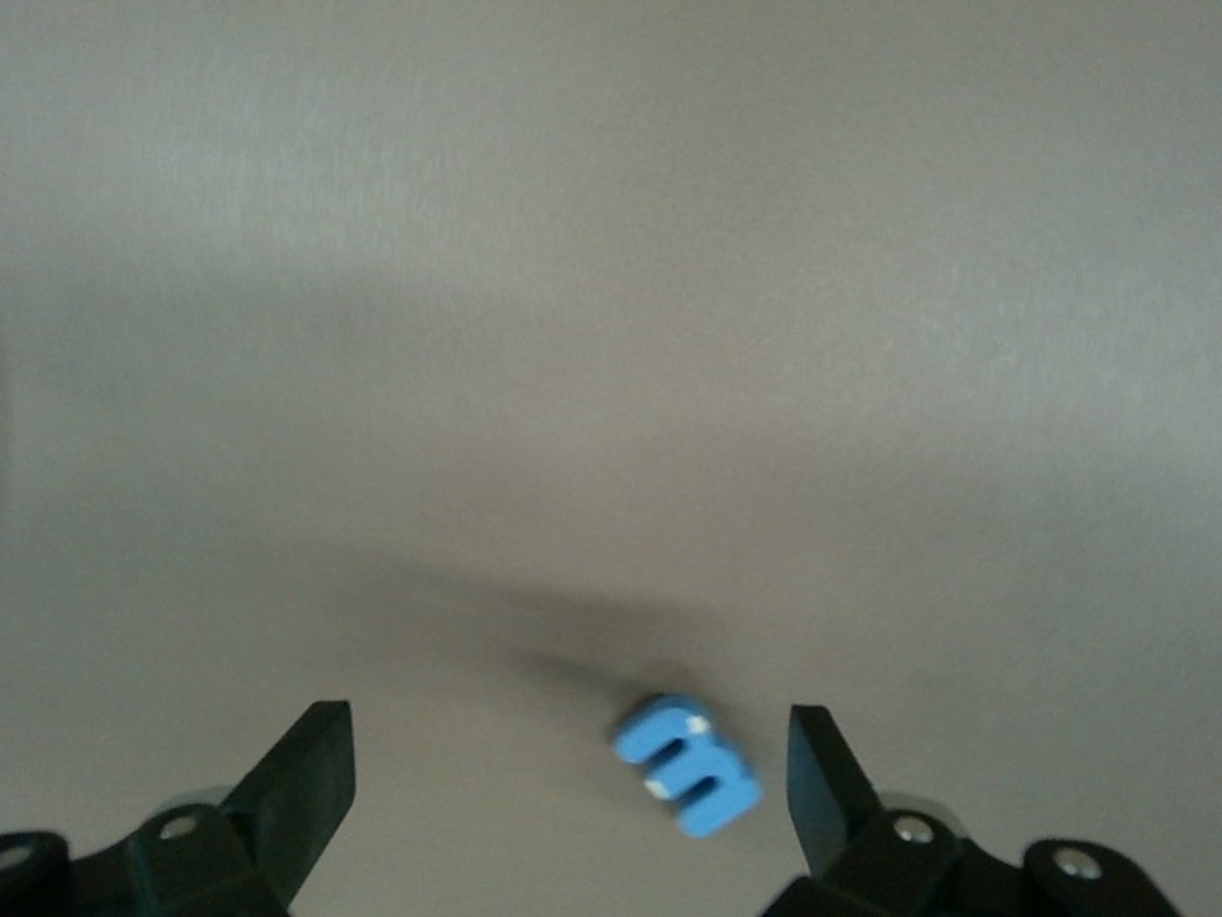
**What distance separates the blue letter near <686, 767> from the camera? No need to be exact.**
Its depth is about 19 cm.

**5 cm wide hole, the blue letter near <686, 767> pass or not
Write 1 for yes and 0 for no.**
1

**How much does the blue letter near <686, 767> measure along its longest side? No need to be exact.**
Around 4 cm long.

